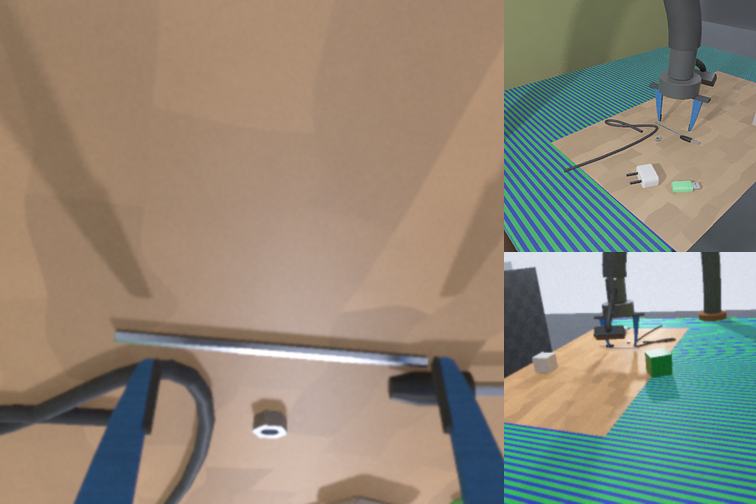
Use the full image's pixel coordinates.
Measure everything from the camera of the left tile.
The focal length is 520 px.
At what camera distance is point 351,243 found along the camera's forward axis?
0.103 m

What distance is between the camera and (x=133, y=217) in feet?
0.330

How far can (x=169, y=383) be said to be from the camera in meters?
0.156

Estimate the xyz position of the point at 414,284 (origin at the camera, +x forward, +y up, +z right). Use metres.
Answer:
(0.113, -0.007, 0.036)

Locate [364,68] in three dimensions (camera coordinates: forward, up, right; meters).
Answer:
(0.073, 0.026, 0.016)

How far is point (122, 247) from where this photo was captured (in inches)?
4.24

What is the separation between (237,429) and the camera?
0.600ft

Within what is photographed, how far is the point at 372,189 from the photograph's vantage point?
0.300 ft

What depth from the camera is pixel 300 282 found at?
11.4 cm

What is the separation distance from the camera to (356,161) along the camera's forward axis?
0.087 metres

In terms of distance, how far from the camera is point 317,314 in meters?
0.124
